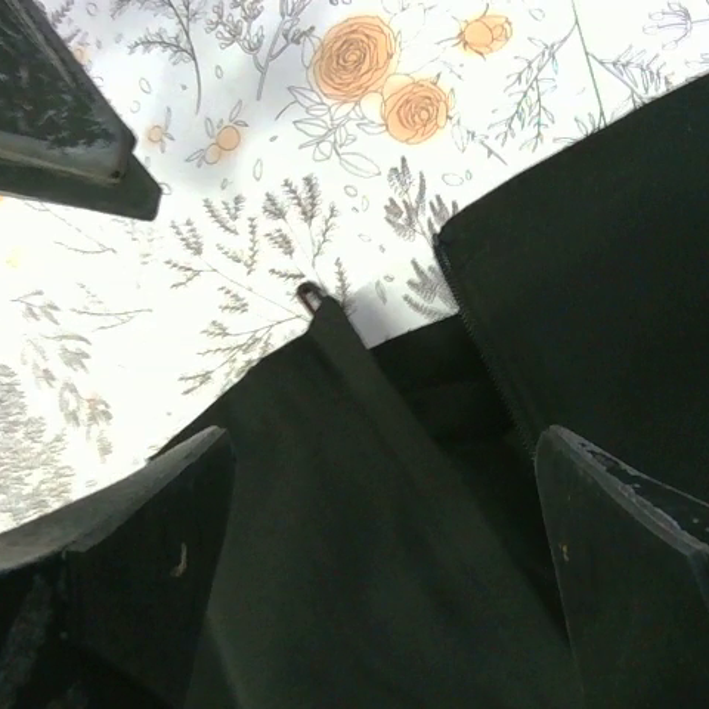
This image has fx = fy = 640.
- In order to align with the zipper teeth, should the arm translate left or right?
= right
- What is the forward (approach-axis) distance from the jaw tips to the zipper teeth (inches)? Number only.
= 4
